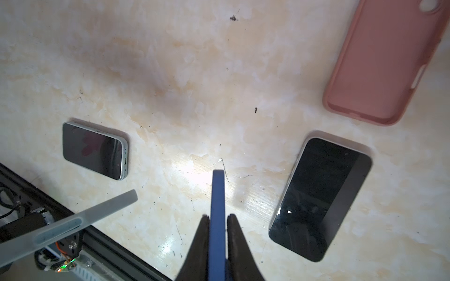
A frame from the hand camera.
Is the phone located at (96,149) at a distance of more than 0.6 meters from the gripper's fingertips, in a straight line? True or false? false
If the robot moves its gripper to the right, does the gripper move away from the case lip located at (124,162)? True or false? true
